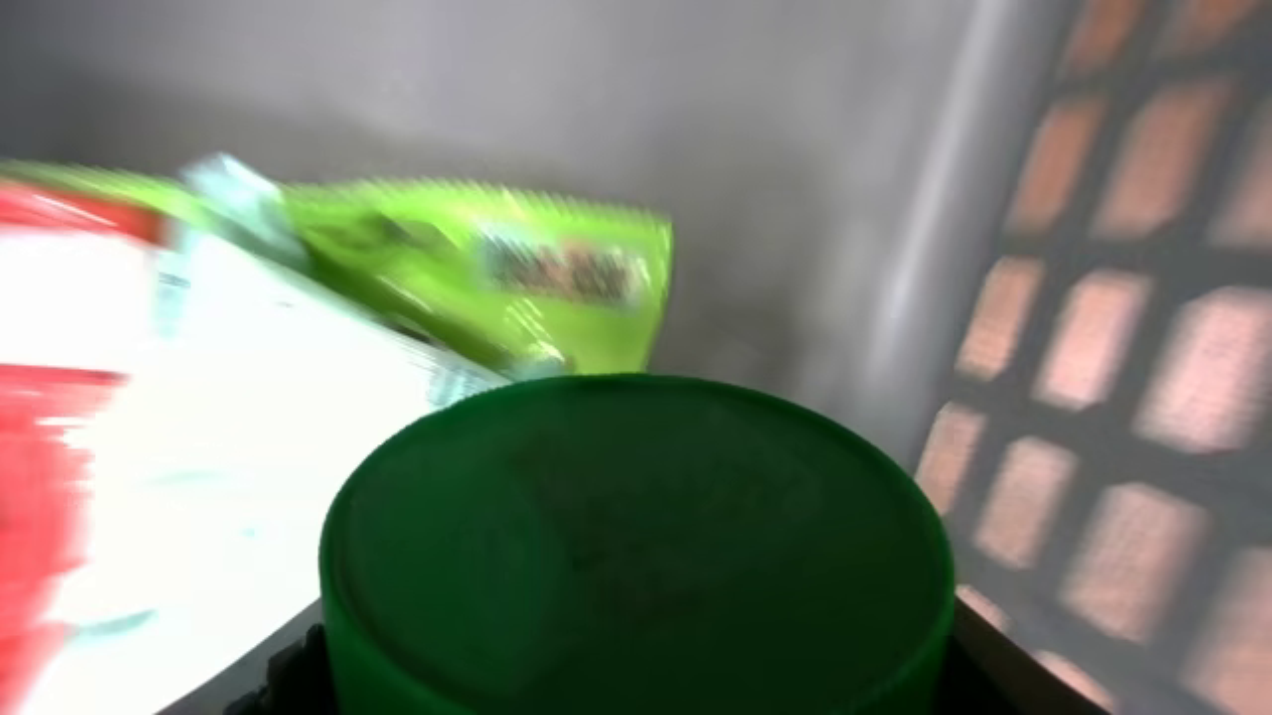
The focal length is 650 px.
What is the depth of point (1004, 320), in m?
0.151
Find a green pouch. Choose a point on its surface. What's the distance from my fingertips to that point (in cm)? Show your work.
Where the fingertips would meet: at (630, 587), depth ≈ 9.5 cm
Green pouch: at (523, 275), depth ≈ 15.2 cm
Forward = object depth - fingertip depth = 15.2 - 9.5 = 5.7 cm
Right of the fingertips ≈ -2.6 cm
Down from the fingertips ≈ -5.4 cm
Total distance = √(forward² + right² + down²) = √(5.7² + (-2.6)² + (-5.4)²) = 8.3 cm
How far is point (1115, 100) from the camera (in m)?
0.133
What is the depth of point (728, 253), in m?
0.164
